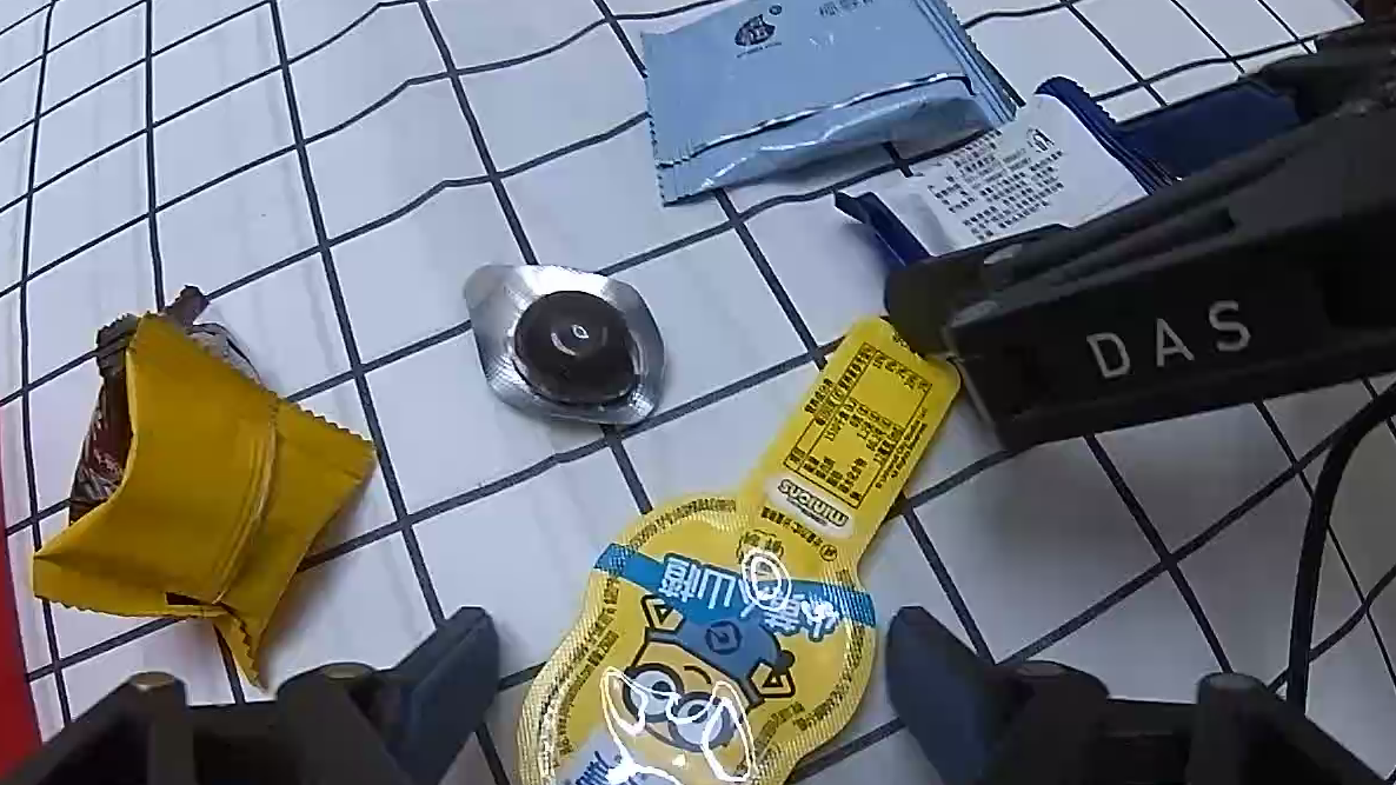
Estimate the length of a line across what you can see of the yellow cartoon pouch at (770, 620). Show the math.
Physical size ≈ 5.2 cm
Edges: (648, 512), (861, 701)
Size in pixels = √((861 − 648)² + (701 − 512)²) = 285 px
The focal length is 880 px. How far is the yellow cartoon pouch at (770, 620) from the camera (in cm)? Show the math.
Distance from the camera = focal length × physical size ÷ size in pixels = 880 × 5.2 ÷ 285 = 16.1 cm
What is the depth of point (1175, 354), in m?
0.095
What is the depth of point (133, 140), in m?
0.220
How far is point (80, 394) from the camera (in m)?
0.185
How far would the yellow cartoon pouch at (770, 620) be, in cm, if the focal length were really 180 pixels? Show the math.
Distance from the camera = focal length × physical size ÷ size in pixels = 180 × 5.2 ÷ 285 = 3.3 cm
